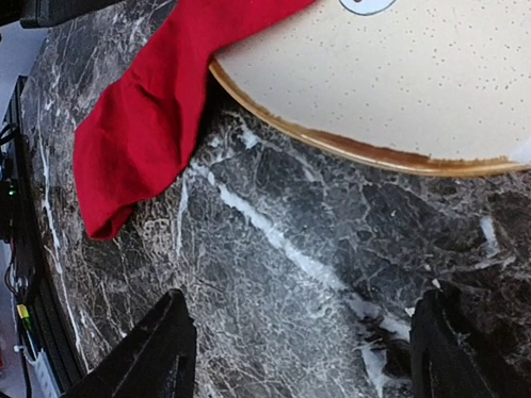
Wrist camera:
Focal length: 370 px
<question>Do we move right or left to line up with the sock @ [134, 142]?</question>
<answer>Left</answer>
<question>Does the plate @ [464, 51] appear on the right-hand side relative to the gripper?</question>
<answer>Yep</answer>
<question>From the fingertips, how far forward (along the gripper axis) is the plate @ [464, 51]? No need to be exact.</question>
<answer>About 47 millimetres</answer>
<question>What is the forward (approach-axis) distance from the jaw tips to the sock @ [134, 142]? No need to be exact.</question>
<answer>About 100 millimetres</answer>
